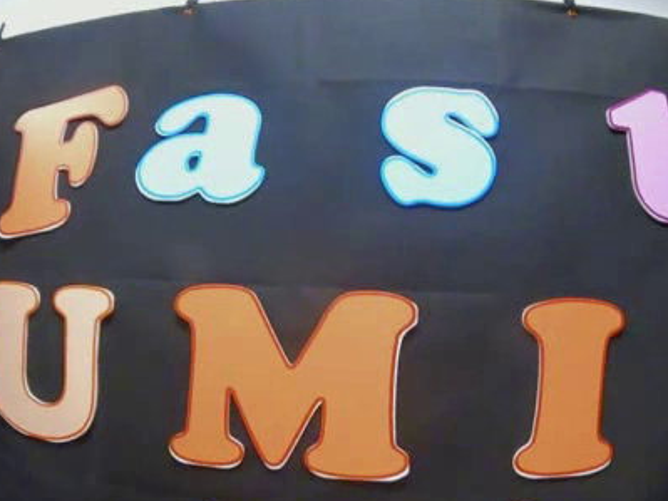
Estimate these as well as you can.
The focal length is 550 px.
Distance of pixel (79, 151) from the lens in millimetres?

982

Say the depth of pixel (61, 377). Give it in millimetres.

833

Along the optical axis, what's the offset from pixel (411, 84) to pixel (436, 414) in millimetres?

-199

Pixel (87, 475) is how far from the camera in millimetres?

773

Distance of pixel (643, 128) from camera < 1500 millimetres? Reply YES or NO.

YES

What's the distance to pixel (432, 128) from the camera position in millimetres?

882

